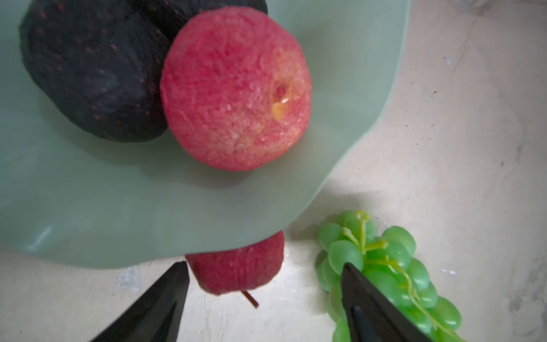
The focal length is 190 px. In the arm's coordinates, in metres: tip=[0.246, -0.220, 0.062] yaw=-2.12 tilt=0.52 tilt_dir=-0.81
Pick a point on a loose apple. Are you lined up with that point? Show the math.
Loose apple: at (236, 274)
Spot straight below the gripper: (262, 276)
Error right in the picture ≈ -0.013 m
Error up in the picture ≈ 0.004 m
Picture right, in the arm's axes = (cos(yaw), sin(yaw)) = (cos(-2.12), sin(-2.12)) = (-0.522, -0.853)
Picture up, in the arm's axes = (-sin(yaw), cos(yaw)) = (0.853, -0.522)
Move = error right · picture right + error up · picture up = -0.013 · (-0.522, -0.853) + 0.004 · (0.853, -0.522) = (0.010, 0.009) m
New position = tip + move = (0.246, -0.220) + (0.010, 0.009) = (0.256, -0.211) m
Length of the move = √(0.010² + 0.009²) = 0.013 m
Lined up (within 0.02 m)? 0.013 < 0.02, so yes
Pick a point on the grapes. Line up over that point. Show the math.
Grapes: at (385, 266)
Spot straight below the gripper: (262, 276)
Error right in the picture ≈ 0.069 m
Error up in the picture ≈ -0.001 m
Picture right, in the arm's axes = (cos(yaw), sin(yaw)) = (cos(-2.12), sin(-2.12)) = (-0.522, -0.853)
Picture up, in the arm's axes = (-sin(yaw), cos(yaw)) = (0.853, -0.522)
Move = error right · picture right + error up · picture up = 0.069 · (-0.522, -0.853) + (-0.001) · (0.853, -0.522) = (-0.037, -0.058) m
New position = tip + move = (0.246, -0.220) + (-0.037, -0.058) = (0.209, -0.278) m
Length of the move = √((-0.037)² + (-0.058)²) = 0.069 m
Lined up to begin with (within 0.02 m)? 0.069 ≥ 0.02, so no
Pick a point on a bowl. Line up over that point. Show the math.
Bowl: at (207, 225)
Spot straight below the gripper: (262, 276)
Error right in the picture ≈ -0.025 m
Error up in the picture ≈ 0.027 m
Picture right, in the arm's axes = (cos(yaw), sin(yaw)) = (cos(-2.12), sin(-2.12)) = (-0.522, -0.853)
Picture up, in the arm's axes = (-sin(yaw), cos(yaw)) = (0.853, -0.522)
Move = error right · picture right + error up · picture up = -0.025 · (-0.522, -0.853) + 0.027 · (0.853, -0.522) = (0.036, 0.007) m
New position = tip + move = (0.246, -0.220) + (0.036, 0.007) = (0.282, -0.213) m
Length of the move = √(0.036² + 0.007²) = 0.037 m
Lined up to begin with (within 0.02 m)? 0.037 ≥ 0.02, so no
